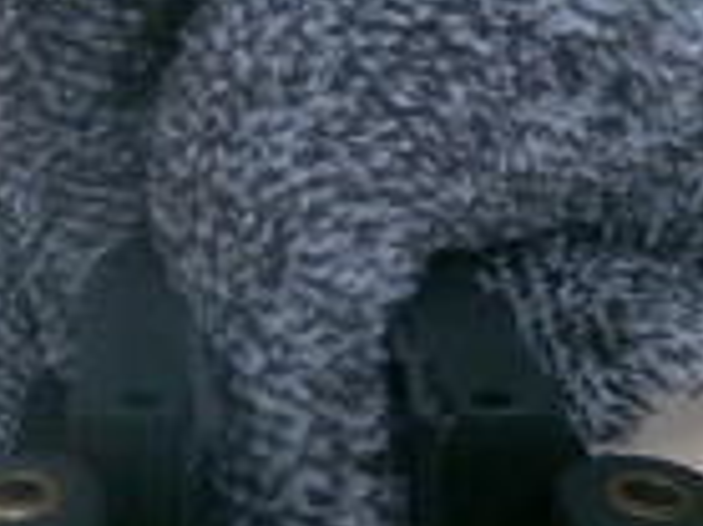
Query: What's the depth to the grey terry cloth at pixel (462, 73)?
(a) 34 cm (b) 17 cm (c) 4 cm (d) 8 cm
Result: d
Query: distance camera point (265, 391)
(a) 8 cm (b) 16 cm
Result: a
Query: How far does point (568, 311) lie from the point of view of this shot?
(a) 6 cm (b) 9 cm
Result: b
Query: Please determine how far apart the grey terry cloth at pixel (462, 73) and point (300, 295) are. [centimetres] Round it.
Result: 2 cm
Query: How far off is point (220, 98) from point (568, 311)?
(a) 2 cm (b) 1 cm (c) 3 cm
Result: c
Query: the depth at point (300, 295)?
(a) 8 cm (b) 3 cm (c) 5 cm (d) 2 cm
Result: a
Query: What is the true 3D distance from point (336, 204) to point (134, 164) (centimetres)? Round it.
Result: 2 cm
